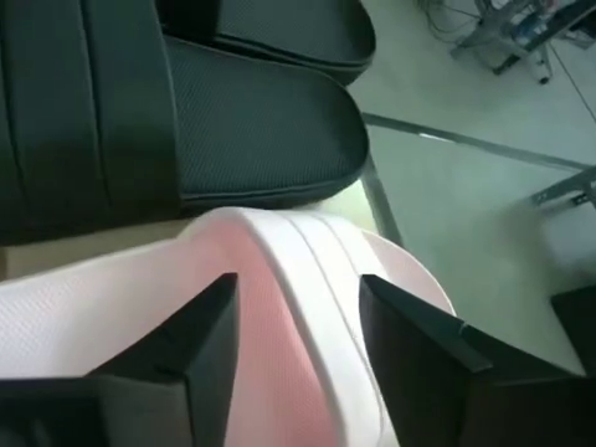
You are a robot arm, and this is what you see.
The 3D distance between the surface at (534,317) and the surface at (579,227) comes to 107 centimetres.
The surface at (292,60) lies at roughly 25 centimetres from the camera.
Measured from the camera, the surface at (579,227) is 274 centimetres away.
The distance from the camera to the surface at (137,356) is 6 centimetres.
